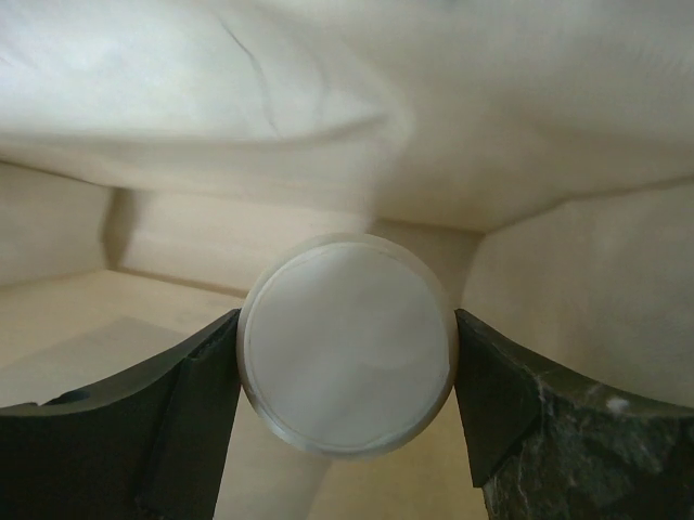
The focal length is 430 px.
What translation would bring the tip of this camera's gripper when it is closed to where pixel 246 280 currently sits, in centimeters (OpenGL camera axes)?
(-7.9, 0.7, -17.7)

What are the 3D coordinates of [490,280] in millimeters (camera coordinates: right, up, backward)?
(84, -9, -255)

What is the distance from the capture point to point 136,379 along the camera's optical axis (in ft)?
0.283

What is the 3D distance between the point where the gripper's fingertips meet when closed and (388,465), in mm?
83

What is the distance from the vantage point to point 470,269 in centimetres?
28.6

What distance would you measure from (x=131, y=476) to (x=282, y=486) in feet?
0.381

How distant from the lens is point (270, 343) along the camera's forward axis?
11.2 cm

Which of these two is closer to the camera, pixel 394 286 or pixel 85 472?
pixel 85 472

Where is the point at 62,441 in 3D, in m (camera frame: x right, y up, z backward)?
(-0.038, -0.023, -0.055)

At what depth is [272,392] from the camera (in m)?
0.110

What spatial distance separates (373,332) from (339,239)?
0.026 meters

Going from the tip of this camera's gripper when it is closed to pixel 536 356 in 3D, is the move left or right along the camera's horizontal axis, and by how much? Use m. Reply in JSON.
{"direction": "right", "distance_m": 0.044}

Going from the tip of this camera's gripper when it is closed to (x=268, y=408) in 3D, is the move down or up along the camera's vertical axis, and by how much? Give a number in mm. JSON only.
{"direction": "down", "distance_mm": 19}

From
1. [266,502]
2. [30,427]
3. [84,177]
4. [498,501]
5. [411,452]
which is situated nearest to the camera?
[30,427]

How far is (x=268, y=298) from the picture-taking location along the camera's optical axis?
4.45 inches

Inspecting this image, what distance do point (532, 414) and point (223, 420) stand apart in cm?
8.5

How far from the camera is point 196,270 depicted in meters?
0.332

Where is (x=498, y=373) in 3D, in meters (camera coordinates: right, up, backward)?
(0.035, -0.026, -0.102)

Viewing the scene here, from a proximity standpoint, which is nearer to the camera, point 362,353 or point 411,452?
point 362,353

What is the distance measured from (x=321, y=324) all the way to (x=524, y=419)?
0.170 ft

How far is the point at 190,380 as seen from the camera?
9.7cm

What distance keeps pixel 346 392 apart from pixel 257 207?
9.17 inches

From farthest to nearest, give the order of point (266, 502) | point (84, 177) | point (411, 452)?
point (84, 177), point (411, 452), point (266, 502)

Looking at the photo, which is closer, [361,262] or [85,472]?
[85,472]

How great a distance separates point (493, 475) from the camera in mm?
106

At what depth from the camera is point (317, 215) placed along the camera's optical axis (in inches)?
12.20
